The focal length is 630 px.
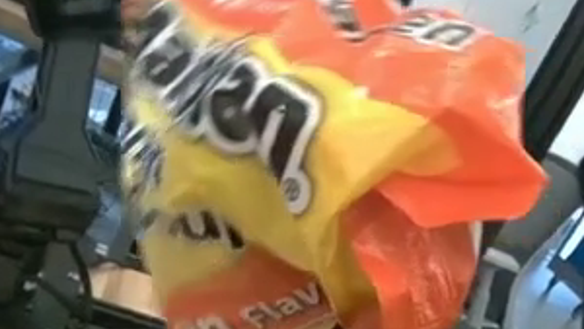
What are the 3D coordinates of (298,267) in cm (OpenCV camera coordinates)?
(0.1, 1.6, 9.4)

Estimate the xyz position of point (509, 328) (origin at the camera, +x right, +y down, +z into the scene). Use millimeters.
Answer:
(786, 590, 2182)

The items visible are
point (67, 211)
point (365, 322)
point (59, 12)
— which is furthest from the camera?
point (67, 211)

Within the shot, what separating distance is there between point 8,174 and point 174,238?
1.452ft

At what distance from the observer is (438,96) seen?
0.087m

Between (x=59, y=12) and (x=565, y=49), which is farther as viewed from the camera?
(x=565, y=49)

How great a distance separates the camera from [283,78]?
0.094m

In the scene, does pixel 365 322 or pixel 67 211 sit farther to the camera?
pixel 67 211

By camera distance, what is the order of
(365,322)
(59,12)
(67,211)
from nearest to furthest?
(365,322), (59,12), (67,211)

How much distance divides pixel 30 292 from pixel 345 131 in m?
0.541

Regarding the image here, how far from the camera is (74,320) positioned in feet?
1.872

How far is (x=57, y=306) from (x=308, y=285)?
528mm

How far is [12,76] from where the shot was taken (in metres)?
2.765

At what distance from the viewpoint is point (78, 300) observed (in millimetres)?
583

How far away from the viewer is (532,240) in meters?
2.218

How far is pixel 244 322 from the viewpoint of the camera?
0.332 ft

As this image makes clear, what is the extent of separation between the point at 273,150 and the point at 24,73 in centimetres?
298.5

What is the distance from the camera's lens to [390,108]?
0.285 ft

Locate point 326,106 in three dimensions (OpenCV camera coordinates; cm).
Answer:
(0.5, -0.8, 8.9)

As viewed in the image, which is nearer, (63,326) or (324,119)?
(324,119)

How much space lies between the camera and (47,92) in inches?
20.69

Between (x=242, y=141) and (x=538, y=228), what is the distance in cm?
232.2
